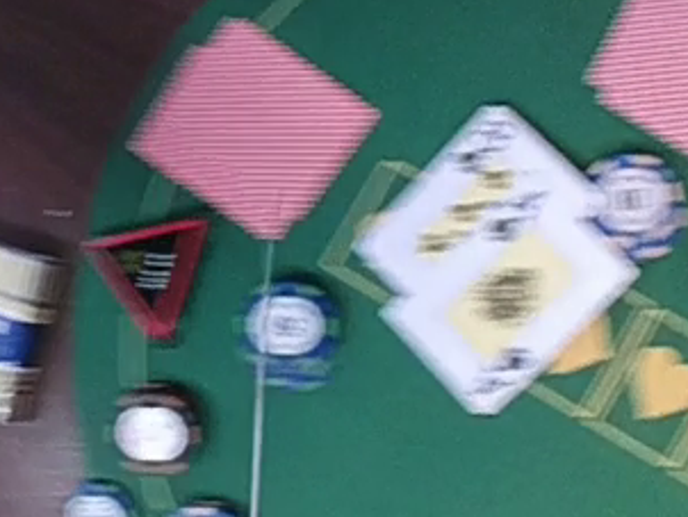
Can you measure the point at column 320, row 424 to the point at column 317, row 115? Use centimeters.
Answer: Around 14 centimeters, point to point.
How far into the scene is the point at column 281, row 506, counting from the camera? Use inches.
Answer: Depth: 13 inches.
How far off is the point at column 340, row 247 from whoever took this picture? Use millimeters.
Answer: About 344 millimeters.
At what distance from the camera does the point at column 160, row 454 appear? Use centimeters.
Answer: 34 centimeters or so.
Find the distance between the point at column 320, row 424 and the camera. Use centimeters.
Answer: The depth is 34 centimeters.
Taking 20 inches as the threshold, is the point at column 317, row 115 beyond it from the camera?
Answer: no
